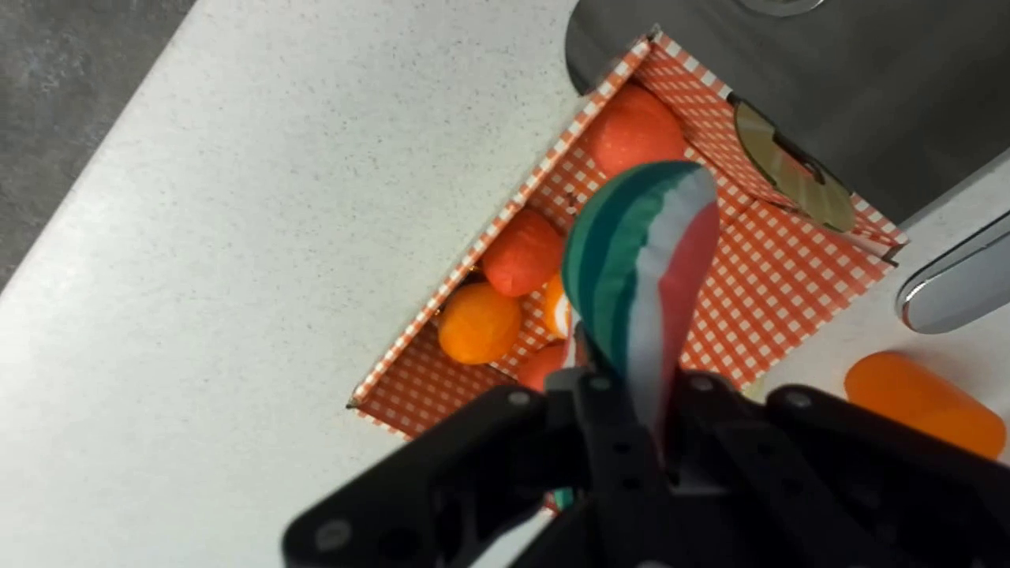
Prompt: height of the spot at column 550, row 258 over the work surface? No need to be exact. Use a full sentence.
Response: Measured up from the work surface, the spot at column 550, row 258 is at 4 cm.

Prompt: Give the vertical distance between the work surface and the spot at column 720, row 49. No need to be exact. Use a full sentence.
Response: Relative to the work surface, the height of the spot at column 720, row 49 is 0 cm.

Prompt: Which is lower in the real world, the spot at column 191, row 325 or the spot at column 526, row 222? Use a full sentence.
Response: The one that's lower is the spot at column 191, row 325.

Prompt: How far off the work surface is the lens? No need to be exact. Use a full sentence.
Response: The camera is 37 cm above the work surface.

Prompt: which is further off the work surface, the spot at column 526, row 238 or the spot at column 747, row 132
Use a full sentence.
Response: The one that's higher is the spot at column 747, row 132.

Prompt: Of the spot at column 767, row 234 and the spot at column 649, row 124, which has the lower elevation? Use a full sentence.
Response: The one that's lower is the spot at column 767, row 234.

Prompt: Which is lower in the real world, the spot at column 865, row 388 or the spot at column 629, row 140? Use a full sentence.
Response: Of the spot at column 865, row 388 and the spot at column 629, row 140, the spot at column 865, row 388 is lower.

